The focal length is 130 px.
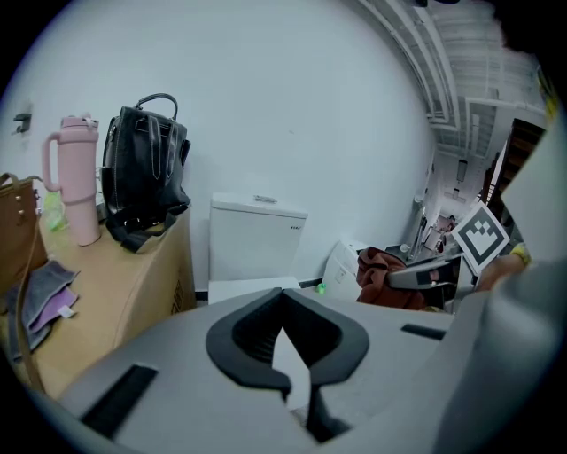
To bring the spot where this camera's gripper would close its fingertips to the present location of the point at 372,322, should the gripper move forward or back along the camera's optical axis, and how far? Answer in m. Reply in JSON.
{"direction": "back", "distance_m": 0.056}

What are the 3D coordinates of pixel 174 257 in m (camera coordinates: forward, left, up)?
(0.324, 0.315, -0.094)

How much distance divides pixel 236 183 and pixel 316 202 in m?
0.47

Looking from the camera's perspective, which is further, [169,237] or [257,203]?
[257,203]

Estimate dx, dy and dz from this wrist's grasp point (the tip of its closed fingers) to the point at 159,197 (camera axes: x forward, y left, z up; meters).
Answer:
(0.164, 0.334, 0.128)

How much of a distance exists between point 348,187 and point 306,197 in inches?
13.60

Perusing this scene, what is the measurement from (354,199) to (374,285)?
879 mm

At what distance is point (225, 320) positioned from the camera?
0.06 m

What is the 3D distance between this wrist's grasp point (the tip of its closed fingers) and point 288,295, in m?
0.02

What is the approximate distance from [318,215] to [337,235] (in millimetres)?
303

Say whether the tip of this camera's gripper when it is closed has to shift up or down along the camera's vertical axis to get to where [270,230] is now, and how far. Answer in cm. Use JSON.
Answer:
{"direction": "up", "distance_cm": 3.7}

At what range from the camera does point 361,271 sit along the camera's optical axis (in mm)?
231

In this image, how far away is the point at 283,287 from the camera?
49.8 centimetres

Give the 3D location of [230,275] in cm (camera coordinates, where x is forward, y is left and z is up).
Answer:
(48.6, 20.4, -19.5)

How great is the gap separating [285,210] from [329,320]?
42.1 cm

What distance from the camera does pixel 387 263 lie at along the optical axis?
192mm

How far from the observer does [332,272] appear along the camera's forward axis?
92.3 centimetres

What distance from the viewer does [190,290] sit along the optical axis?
515 mm

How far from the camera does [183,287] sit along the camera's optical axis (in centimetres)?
40.7

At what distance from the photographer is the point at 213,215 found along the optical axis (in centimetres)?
37.8

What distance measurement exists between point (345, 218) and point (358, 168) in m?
0.38

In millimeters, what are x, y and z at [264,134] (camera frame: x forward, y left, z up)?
(515, 80, 398)

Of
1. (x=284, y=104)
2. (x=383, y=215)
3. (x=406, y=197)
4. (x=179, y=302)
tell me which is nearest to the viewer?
(x=179, y=302)

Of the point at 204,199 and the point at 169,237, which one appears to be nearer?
the point at 169,237

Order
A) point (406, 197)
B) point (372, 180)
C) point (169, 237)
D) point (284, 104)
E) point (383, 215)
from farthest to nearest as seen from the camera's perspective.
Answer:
point (406, 197)
point (383, 215)
point (372, 180)
point (284, 104)
point (169, 237)

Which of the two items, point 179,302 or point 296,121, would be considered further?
point 296,121

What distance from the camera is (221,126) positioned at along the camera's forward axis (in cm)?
43.3
